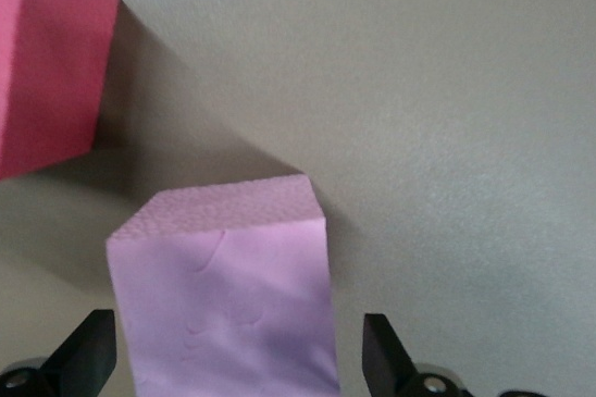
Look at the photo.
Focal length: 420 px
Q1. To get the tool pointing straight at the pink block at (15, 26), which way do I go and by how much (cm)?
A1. left by 4.9, up by 10.3

